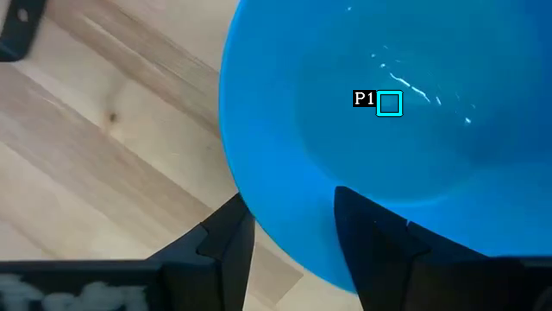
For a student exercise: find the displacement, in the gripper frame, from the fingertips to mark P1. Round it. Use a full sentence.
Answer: The TCP reaches mark P1 after a tool-frame translation of 4cm to the right, 3cm up and 2cm forward.
